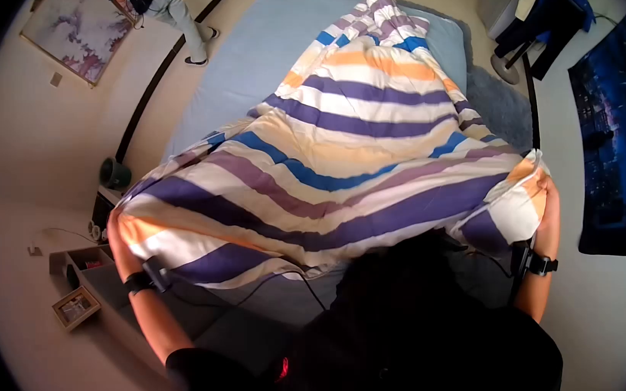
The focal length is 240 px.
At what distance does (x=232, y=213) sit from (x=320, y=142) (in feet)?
1.664

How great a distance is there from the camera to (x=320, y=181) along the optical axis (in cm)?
94.8

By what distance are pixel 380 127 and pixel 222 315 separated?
3.317 feet

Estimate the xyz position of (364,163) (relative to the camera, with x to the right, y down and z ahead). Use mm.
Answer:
(206, -128, 920)

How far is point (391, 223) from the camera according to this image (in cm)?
53.5

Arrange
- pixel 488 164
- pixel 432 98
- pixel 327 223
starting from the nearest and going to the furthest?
pixel 488 164, pixel 327 223, pixel 432 98

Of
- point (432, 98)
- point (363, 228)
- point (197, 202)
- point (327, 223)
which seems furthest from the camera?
point (432, 98)

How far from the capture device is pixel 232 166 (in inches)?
25.36

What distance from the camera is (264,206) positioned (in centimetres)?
74.5

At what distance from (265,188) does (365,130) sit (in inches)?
20.11

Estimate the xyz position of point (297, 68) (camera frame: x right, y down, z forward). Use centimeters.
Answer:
(-8.2, -62.0, 103.3)

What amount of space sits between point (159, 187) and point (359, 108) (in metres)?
0.813

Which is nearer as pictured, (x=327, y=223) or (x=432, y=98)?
(x=327, y=223)

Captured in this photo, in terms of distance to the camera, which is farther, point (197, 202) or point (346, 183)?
point (346, 183)

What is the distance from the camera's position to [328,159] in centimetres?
95.6

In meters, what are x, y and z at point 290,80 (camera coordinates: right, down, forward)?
(-0.112, -0.547, 1.022)

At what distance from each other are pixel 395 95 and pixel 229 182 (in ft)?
2.544

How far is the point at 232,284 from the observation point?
1.606 feet

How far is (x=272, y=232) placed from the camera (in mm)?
747

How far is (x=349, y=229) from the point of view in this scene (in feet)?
2.098

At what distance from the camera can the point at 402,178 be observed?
0.667 m

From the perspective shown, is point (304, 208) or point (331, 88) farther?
point (331, 88)

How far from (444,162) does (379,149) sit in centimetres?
40.5
